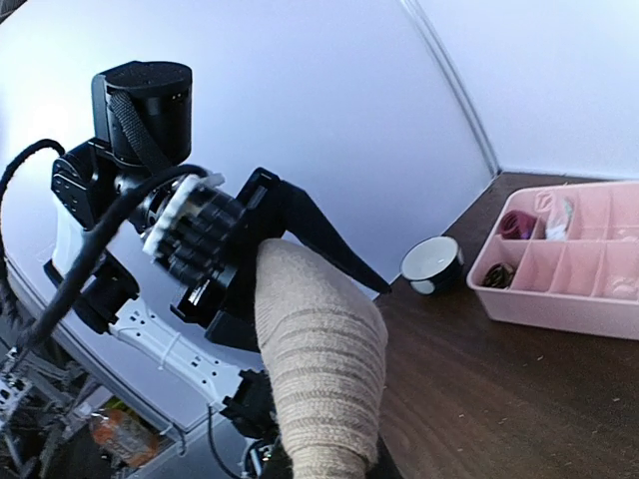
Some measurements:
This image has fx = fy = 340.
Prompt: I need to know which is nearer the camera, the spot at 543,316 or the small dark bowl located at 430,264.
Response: The spot at 543,316.

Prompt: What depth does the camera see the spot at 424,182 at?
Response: 76.0cm.

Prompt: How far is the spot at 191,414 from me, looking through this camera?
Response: 63.9cm.

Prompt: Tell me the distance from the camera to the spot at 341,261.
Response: 18.8cm.

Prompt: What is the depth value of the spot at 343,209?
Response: 69.3cm.

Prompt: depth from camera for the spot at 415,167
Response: 74.2cm.

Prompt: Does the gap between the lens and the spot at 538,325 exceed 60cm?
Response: No.

